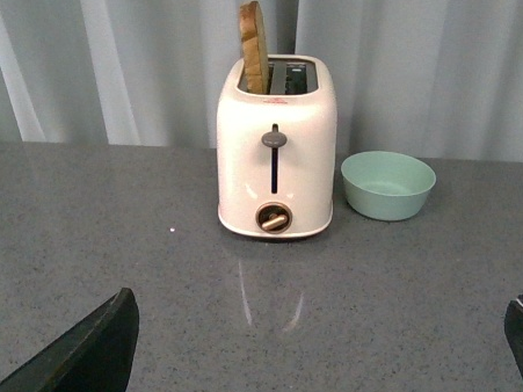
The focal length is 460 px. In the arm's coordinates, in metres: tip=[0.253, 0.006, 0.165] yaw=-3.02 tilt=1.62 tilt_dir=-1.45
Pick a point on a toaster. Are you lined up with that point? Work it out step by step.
Toaster: pixel (275, 147)
Going straight down, the gripper lands: below the image
Gap right in the image ~ -0.006 m
Gap up in the image ~ 0.352 m
Image right, in the arm's axes = (cos(yaw), sin(yaw)) = (cos(-3.02), sin(-3.02)) = (-0.993, -0.121)
Image up, in the arm's axes = (-sin(yaw), cos(yaw)) = (0.121, -0.993)
Move = gap right * image right + gap up * image up = -0.006 * (-0.993, -0.121) + 0.352 * (0.121, -0.993) = (0.049, -0.349) m
Goal = tip + move = (0.253, 0.006) + (0.049, -0.349) = (0.302, -0.343) m
Length of the move = sqrt(0.049**2 + (-0.349)**2) = 0.352 m
Lined up (within 0.02 m)? 0.352 >= 0.02, so no
